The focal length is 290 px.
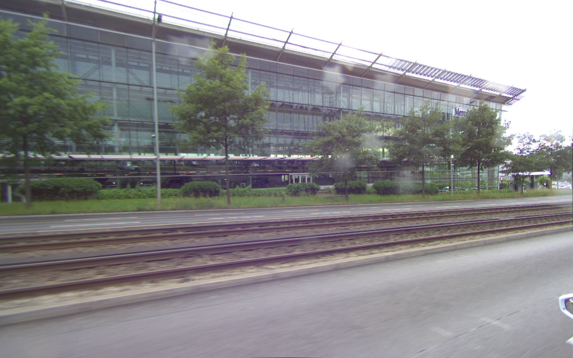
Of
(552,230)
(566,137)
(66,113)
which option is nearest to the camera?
(552,230)

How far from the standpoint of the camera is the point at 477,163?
1591 inches

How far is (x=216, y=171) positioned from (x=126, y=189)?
12052 mm

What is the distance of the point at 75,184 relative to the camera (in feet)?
74.2

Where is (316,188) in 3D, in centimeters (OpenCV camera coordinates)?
(322, 86, 3457)

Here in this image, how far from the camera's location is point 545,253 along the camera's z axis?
6302 mm

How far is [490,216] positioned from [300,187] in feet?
69.0

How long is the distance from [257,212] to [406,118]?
25455 millimetres

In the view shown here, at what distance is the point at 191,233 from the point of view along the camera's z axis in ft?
27.5

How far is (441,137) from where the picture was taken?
1303 inches

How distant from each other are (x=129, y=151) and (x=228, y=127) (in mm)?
16173

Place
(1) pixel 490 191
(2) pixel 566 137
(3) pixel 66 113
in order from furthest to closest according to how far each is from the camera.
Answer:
(2) pixel 566 137
(1) pixel 490 191
(3) pixel 66 113

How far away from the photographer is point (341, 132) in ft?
89.4

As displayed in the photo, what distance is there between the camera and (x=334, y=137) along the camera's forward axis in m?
27.4

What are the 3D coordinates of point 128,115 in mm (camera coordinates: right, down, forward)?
(-16927, -6637, 31019)

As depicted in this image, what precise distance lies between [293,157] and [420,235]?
33.6 m

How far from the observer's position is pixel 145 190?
25.8m

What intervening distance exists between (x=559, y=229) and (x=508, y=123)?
36626 mm

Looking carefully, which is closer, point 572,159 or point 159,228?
point 159,228

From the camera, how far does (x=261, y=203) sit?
2327cm

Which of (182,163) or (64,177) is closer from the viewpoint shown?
(64,177)

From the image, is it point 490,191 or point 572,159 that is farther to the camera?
point 572,159

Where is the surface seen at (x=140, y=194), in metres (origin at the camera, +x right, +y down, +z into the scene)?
(-12.85, 1.11, 25.45)
